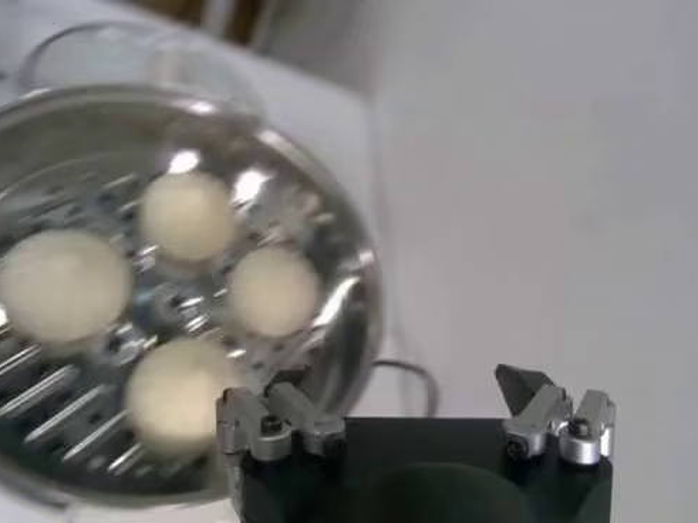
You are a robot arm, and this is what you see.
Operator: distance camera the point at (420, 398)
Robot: Approx. 58.9 cm.
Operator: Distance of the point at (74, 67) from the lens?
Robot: Approx. 60.9 cm.
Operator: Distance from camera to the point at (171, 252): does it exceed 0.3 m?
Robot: Yes.
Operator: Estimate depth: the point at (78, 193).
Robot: Approx. 38.0 cm.
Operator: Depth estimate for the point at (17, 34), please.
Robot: Approx. 59.6 cm.
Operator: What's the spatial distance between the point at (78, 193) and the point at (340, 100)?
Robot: Approx. 53.1 cm.
